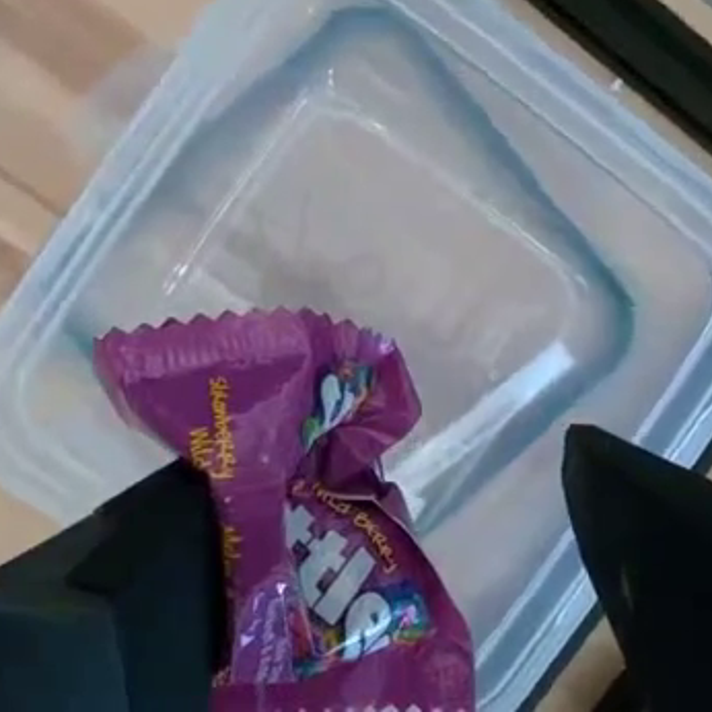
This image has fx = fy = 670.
(1) Give the along-axis distance from the fingertip plane to the empty container seen at 398,280. (Unit: cm) Round it. Return JSON.
Solution: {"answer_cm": 13}
(2) left or right of the jaws: the pink packet seen at 305,517
Return JSON.
Solution: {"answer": "left"}
(3) What is the distance between the camera and the pink packet seen at 305,517 in cm? Round it. Return JSON.
Solution: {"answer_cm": 9}
